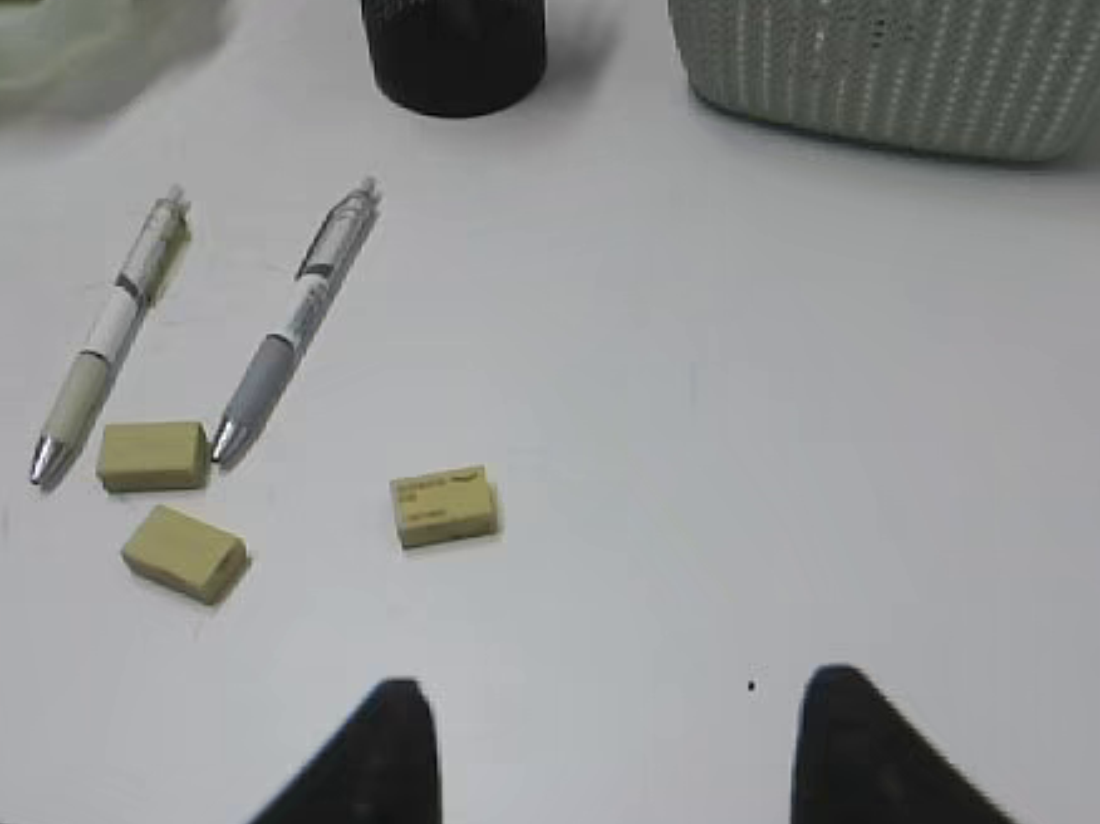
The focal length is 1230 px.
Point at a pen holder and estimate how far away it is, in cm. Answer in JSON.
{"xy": [453, 23], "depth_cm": 48.7}
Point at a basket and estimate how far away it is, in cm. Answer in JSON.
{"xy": [975, 59], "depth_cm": 46.0}
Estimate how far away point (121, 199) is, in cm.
48.4
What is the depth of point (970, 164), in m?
0.502
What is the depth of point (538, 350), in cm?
44.3
